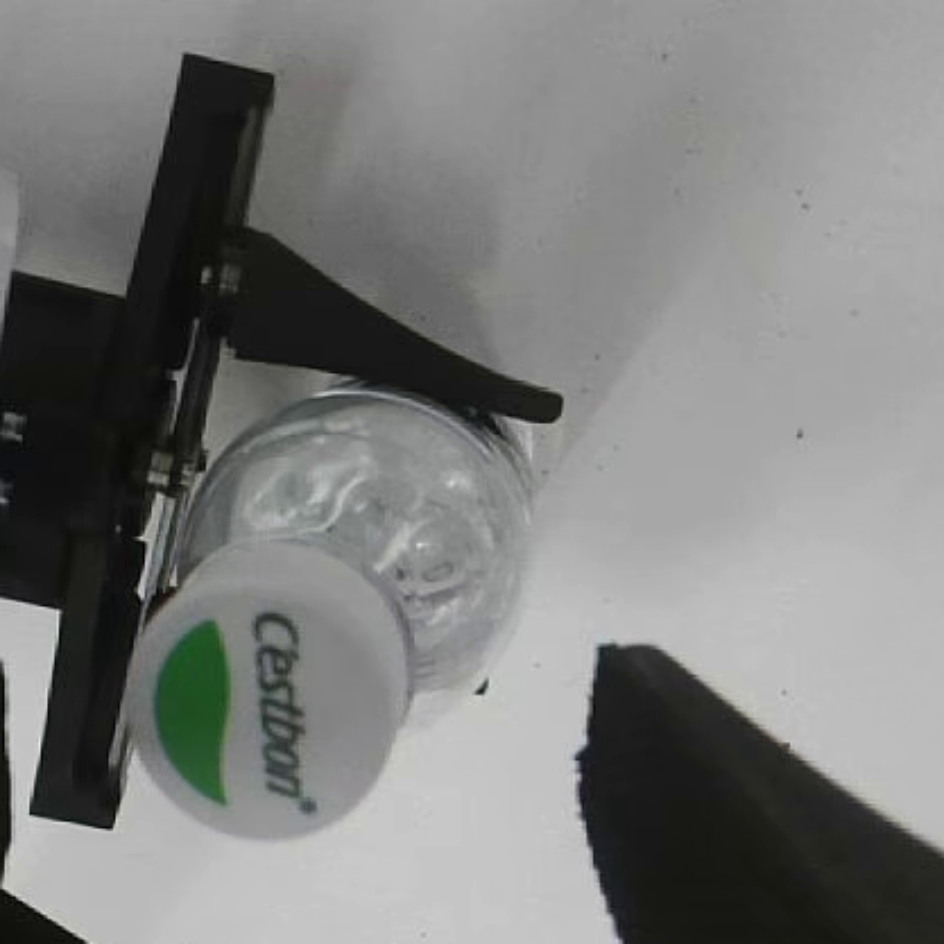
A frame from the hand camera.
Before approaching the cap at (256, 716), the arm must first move 0.005 metres left and 0.001 metres up.
